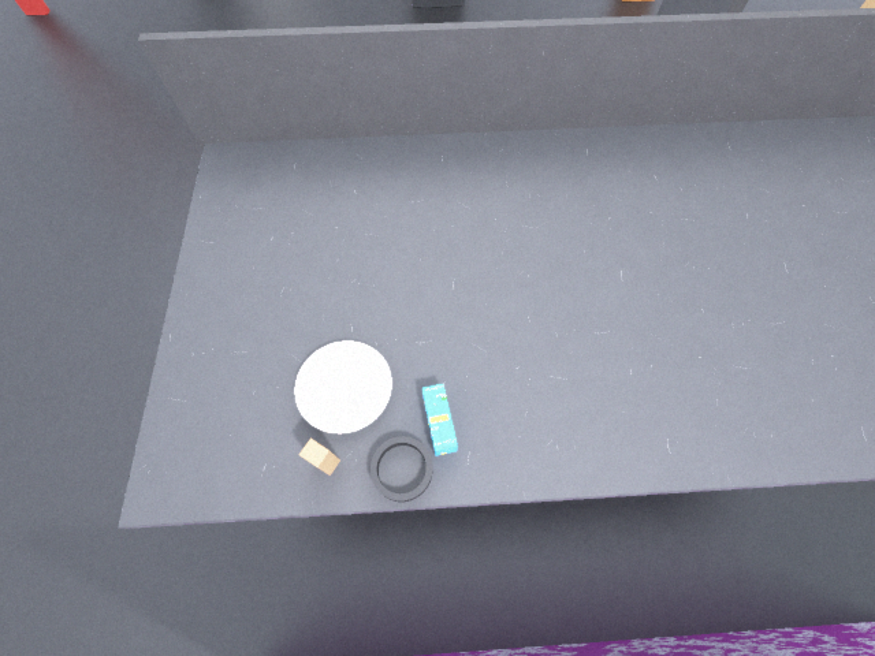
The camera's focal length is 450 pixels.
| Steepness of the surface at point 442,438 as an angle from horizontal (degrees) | 1 |
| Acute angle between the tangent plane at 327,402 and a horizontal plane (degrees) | 0 |
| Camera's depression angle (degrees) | 64 |
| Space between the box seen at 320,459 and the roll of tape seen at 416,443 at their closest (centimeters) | 5.3 |
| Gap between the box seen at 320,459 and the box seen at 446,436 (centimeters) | 15.0 |
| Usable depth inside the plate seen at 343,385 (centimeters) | 1.3 |
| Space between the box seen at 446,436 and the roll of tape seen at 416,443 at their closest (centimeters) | 0.9 |
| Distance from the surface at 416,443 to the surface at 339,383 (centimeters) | 17.2 |
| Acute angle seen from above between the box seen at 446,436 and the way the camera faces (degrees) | 12 |
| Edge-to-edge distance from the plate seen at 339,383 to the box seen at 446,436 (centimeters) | 5.3 |
